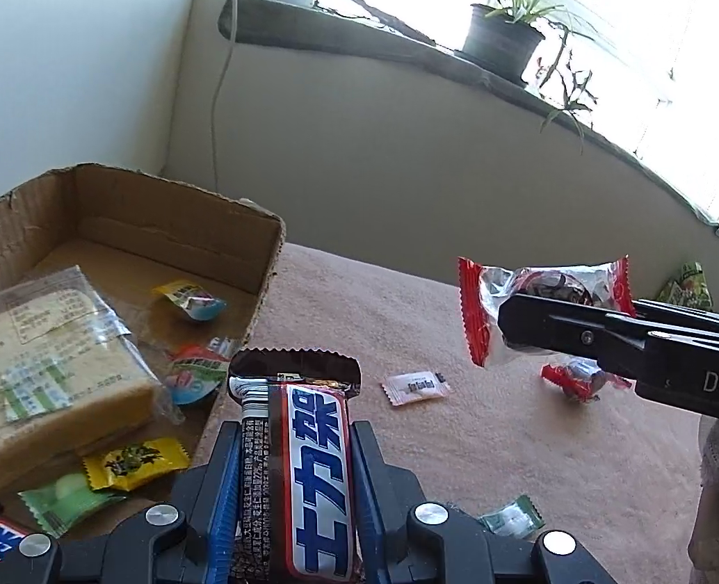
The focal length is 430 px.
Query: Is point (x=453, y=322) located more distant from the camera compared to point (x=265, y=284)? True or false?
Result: True
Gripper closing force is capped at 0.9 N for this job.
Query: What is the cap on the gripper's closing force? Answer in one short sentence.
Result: The closing force is capped at 0.9 N.
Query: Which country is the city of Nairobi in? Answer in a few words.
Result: It is in Kenya
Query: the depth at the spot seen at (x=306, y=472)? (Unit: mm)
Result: 98
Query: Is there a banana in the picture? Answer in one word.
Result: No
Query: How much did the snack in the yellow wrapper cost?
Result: The photo doesn't show what the snack in the yellow wrapper cost, so I can't tell.
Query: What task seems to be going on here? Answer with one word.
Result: Sorting
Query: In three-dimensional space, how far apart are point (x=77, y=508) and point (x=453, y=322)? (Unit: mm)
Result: 296
